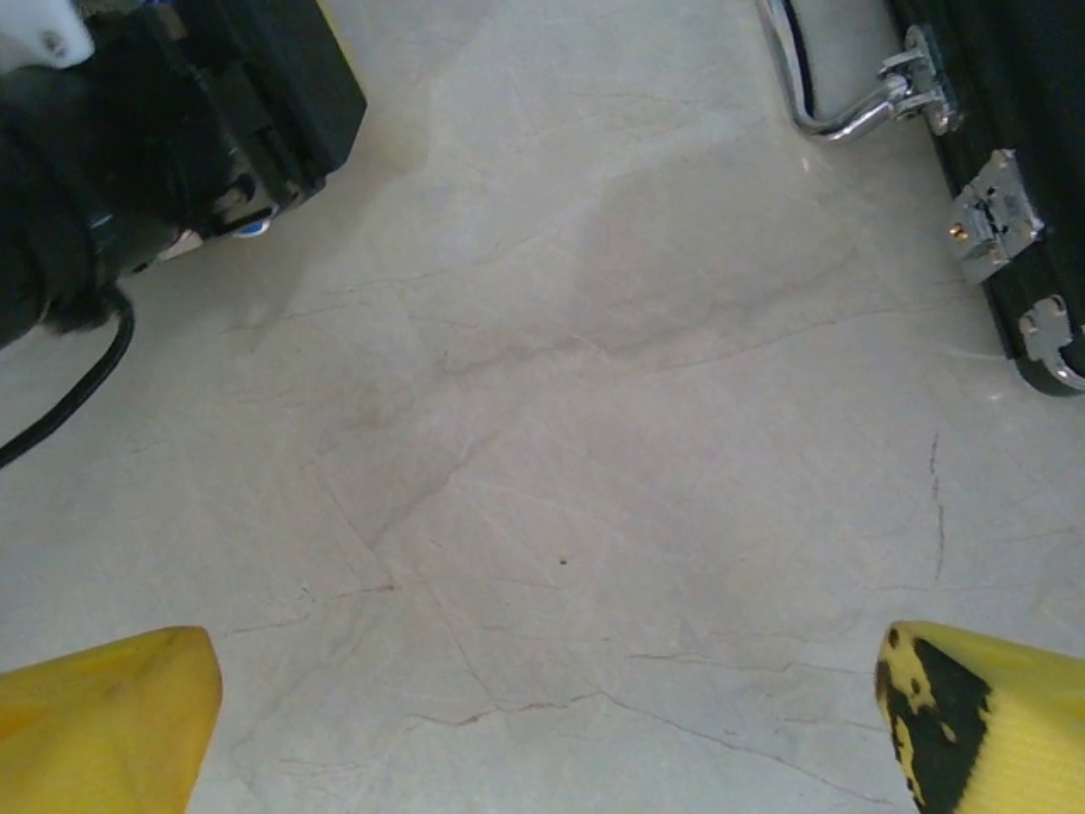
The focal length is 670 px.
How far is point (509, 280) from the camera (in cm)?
25.2
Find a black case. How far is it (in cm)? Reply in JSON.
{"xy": [1011, 51], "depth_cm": 16.9}
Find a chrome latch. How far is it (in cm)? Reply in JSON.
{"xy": [995, 224], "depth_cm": 18.2}
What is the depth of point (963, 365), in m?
0.213
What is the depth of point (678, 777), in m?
0.212
